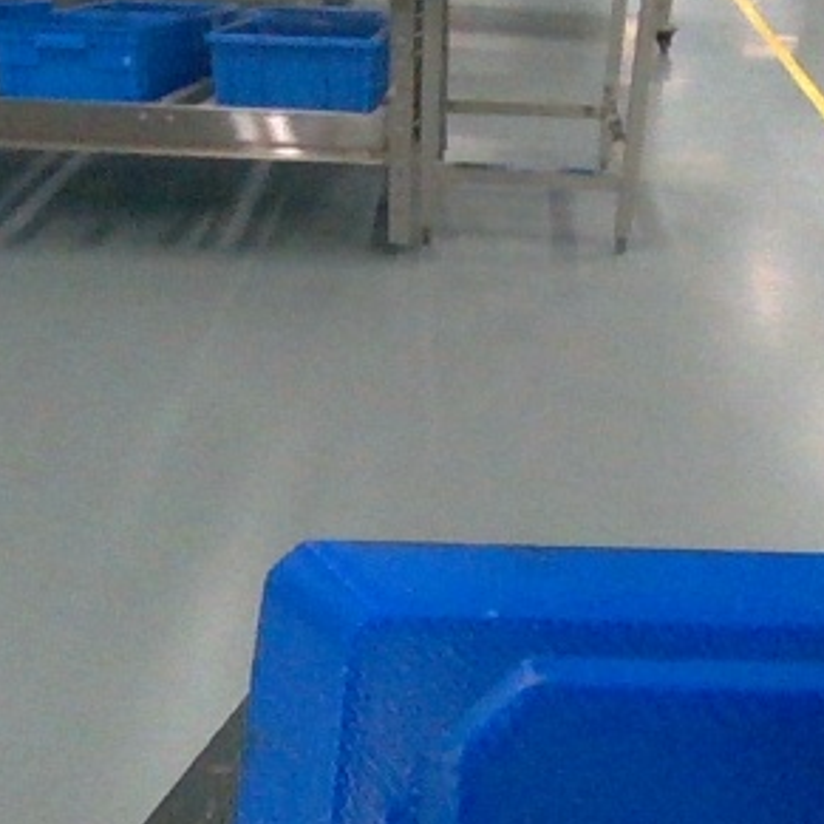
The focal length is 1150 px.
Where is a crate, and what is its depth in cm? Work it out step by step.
Pixel: (278, 60)
Endpoints: (213, 60), (386, 60)
Size in pixels = 386 - 213 = 173 px
Real size ≈ 36.1 cm
Distance from the camera = focal length * real size / size in pixels = 1150 * 36.1 / 173 = 240.0 cm
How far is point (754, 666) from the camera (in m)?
0.065
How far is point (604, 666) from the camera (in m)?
0.064
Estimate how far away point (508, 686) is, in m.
0.063
